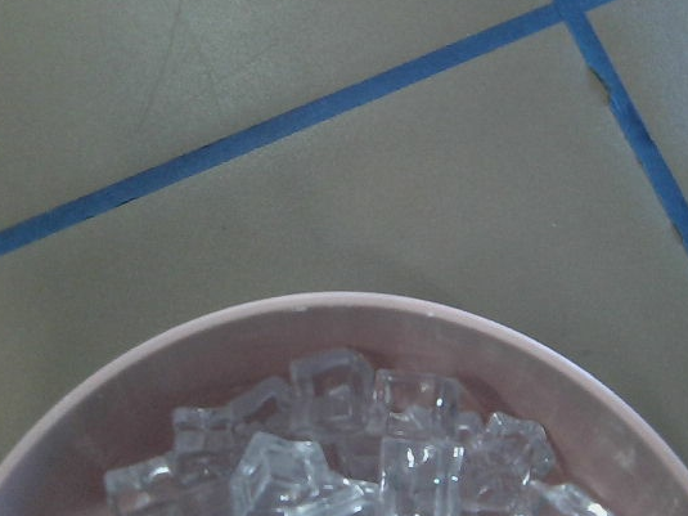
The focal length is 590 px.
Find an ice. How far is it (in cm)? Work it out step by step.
Location: (421, 471)
Edge pixels: (381, 479), (458, 483)
Span in pixels = √((458 − 381)² + (483 − 479)²) = 77 px
True span ≈ 2.4 cm
Depth = focal length × true span ÷ span in pixels = 590 × 2.4 ÷ 77 = 18.4 cm
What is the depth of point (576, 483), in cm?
18.3
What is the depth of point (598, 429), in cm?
15.5
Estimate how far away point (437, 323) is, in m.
0.15
